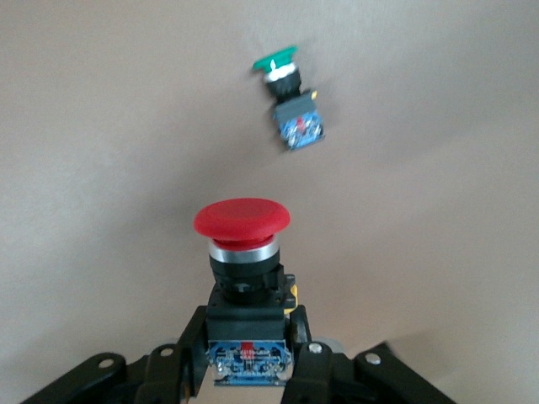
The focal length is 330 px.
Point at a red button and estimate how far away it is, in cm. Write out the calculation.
Position in the image: (244, 223)
Endpoints: (195, 228), (289, 220)
Size in the image = √((289 − 195)² + (228 − 220)²) = 94 px
Physical size ≈ 3.9 cm
Depth = focal length × physical size ÷ size in the image = 330 × 3.9 ÷ 94 = 13.7 cm
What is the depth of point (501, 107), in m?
0.293
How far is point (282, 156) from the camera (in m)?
0.307
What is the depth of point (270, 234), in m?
0.130
